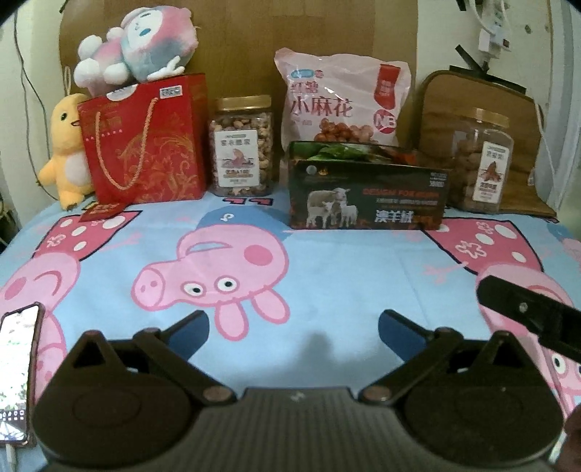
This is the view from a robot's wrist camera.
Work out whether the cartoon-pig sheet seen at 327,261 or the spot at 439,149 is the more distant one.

The spot at 439,149.

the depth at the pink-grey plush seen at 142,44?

Approximately 0.251 m.

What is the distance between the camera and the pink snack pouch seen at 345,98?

Approximately 0.365 m.

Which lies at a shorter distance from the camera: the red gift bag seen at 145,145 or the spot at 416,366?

The spot at 416,366.

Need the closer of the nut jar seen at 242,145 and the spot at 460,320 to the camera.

The spot at 460,320.

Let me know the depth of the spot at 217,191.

Approximately 0.397 m.

